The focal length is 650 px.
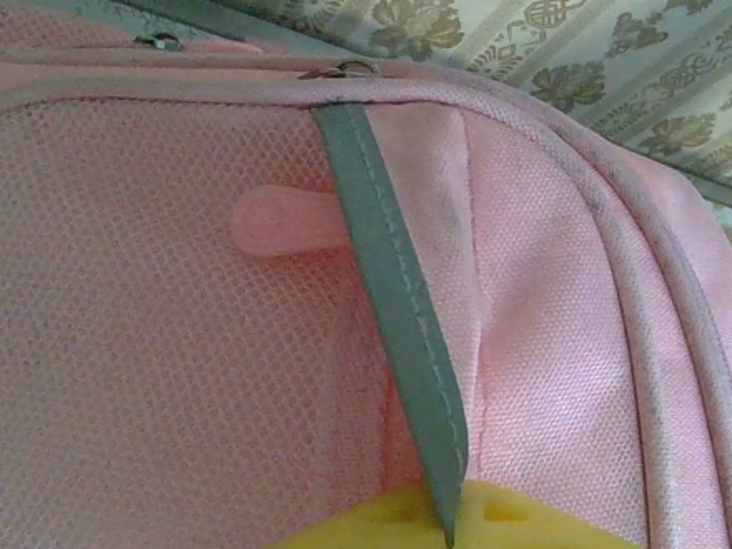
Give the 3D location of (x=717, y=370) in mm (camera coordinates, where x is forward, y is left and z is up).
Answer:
(135, -77, -21)

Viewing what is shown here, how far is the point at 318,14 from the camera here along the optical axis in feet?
1.43

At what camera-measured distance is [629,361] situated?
0.419 ft

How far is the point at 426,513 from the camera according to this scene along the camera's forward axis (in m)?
0.08

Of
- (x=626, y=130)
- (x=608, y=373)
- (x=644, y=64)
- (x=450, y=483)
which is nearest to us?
(x=450, y=483)

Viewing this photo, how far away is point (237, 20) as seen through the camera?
0.42 m

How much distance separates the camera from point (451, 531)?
0.07m

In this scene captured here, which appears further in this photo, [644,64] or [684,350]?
[644,64]

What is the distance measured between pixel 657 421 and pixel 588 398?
17 millimetres

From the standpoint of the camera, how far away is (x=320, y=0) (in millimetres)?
426

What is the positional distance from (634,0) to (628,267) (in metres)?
0.36

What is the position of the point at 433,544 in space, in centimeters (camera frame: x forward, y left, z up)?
(7.1, -0.8, -3.0)

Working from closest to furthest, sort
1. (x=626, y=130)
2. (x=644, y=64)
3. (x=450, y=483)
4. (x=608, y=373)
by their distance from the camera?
(x=450, y=483) → (x=608, y=373) → (x=644, y=64) → (x=626, y=130)

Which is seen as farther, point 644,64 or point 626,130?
point 626,130

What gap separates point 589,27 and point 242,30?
238mm

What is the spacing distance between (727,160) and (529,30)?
299mm

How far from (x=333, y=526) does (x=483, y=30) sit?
1.414 feet

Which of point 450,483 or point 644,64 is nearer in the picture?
point 450,483

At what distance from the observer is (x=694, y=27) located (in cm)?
44.1

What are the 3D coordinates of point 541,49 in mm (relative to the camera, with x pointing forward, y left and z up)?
(464, -129, 166)

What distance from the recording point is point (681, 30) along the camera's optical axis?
0.44 meters

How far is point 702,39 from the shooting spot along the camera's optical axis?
0.45 meters
